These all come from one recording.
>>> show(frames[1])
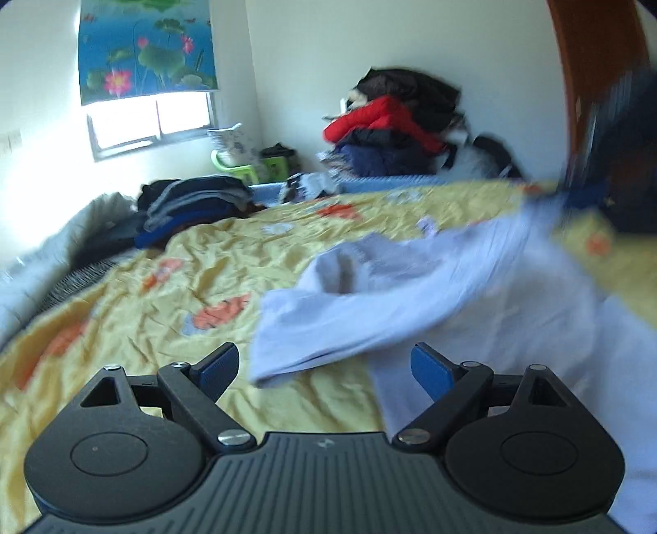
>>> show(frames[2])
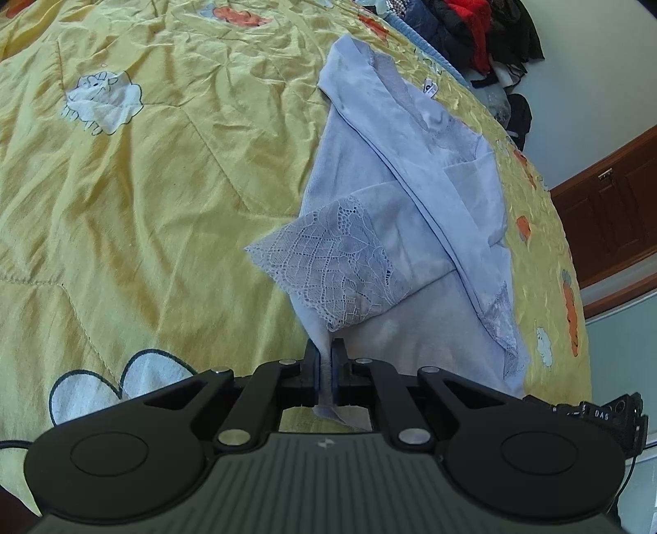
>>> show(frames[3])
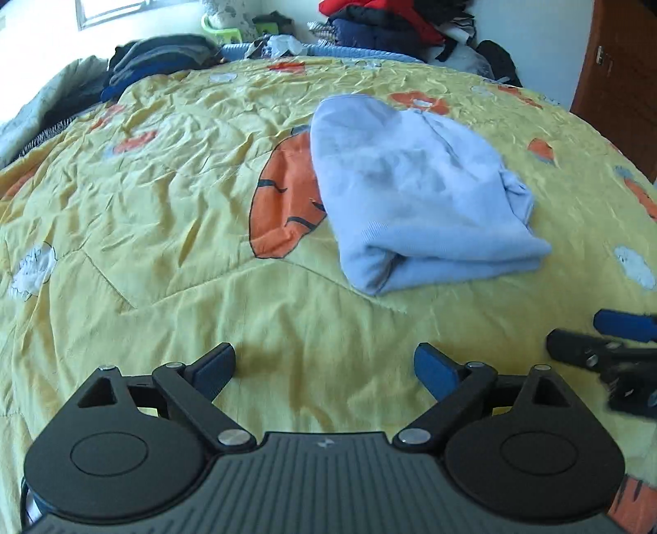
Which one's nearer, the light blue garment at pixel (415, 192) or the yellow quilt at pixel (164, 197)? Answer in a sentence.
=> Of the light blue garment at pixel (415, 192) and the yellow quilt at pixel (164, 197), the shallower in depth is the light blue garment.
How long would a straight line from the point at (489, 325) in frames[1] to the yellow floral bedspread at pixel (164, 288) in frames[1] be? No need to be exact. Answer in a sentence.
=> A straight line from the point at (489, 325) in frames[1] to the yellow floral bedspread at pixel (164, 288) in frames[1] would be 0.4 m long.
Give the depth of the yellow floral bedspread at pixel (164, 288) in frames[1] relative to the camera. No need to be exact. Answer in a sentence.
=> The yellow floral bedspread at pixel (164, 288) in frames[1] lies at roughly 0.4 m from the camera.
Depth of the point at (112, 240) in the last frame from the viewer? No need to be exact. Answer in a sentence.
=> In camera coordinates, the point at (112, 240) in the last frame has a depth of 0.2 m.
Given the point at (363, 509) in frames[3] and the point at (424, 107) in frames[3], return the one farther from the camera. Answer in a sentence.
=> Given the point at (363, 509) in frames[3] and the point at (424, 107) in frames[3], the farther one from the lens is the point at (424, 107) in frames[3].
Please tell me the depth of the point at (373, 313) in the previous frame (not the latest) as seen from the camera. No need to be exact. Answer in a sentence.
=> Relative to the camera, the point at (373, 313) in the previous frame (not the latest) sits at a depth of 0.2 m.
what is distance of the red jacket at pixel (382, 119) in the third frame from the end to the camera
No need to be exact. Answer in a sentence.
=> In camera coordinates, the red jacket at pixel (382, 119) in the third frame from the end has a depth of 1.5 m.
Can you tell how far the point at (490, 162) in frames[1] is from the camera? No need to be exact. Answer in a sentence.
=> The depth of the point at (490, 162) in frames[1] is 1.6 m.
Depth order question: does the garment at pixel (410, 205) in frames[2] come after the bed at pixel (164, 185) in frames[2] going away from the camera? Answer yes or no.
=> Yes.
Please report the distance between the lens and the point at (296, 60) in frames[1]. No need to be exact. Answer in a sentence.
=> The distance between the camera and the point at (296, 60) in frames[1] comes out to 2.2 m.
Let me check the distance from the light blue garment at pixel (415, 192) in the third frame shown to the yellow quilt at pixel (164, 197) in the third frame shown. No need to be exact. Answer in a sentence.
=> The real-world distance between the light blue garment at pixel (415, 192) in the third frame shown and the yellow quilt at pixel (164, 197) in the third frame shown is approximately 0.2 m.
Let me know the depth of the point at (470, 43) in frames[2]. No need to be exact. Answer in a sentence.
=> Looking through the camera, the point at (470, 43) in frames[2] is about 1.2 m away.
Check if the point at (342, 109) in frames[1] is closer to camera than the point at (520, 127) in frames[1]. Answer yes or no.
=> No.
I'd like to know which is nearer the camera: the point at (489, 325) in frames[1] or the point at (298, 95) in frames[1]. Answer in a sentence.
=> Between the point at (489, 325) in frames[1] and the point at (298, 95) in frames[1], the one closer to the camera is the point at (489, 325) in frames[1].
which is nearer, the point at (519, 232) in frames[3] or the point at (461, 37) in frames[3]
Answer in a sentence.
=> For the point at (519, 232) in frames[3] versus the point at (461, 37) in frames[3], closer to the camera is the point at (519, 232) in frames[3].
